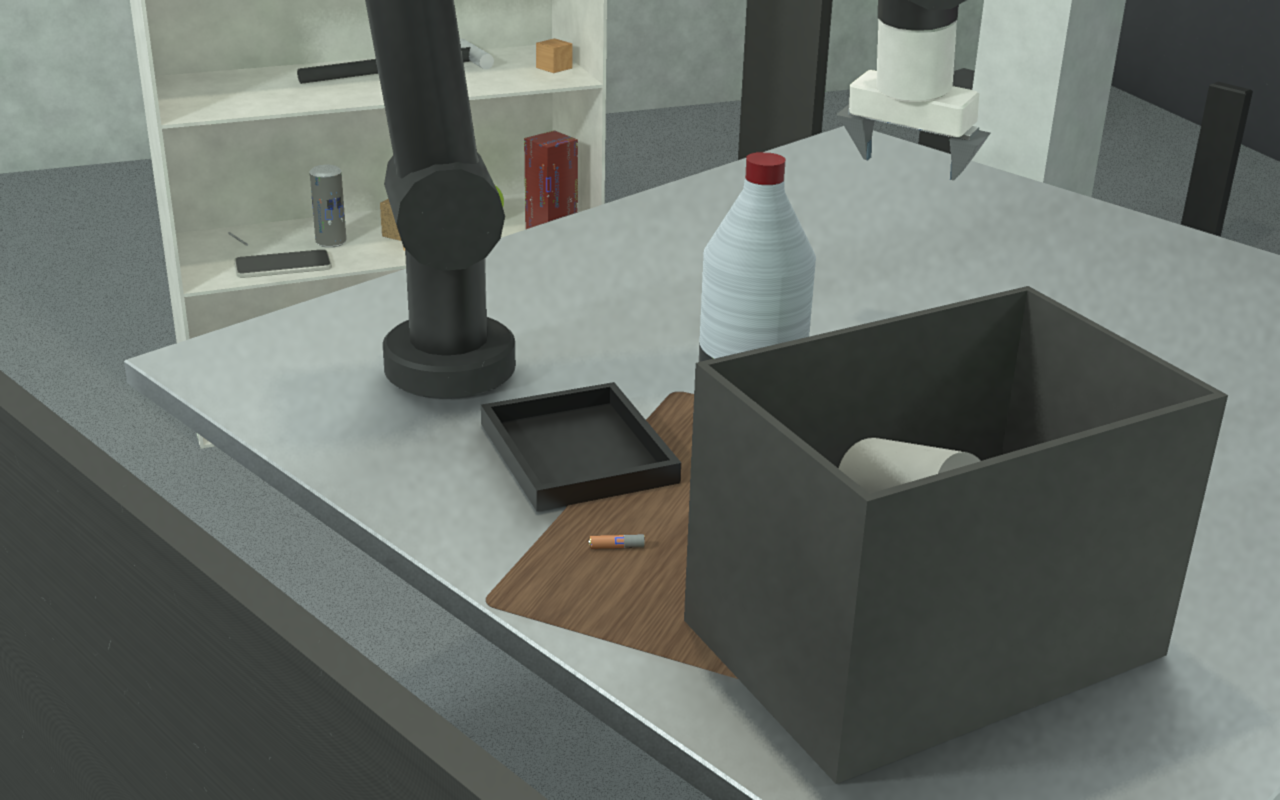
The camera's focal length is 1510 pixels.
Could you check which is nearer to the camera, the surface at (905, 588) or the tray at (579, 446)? I'd say the surface at (905, 588).
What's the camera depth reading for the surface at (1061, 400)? Somewhere near 116 cm.
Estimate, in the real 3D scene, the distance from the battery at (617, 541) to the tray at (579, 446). They're about 17 cm apart.
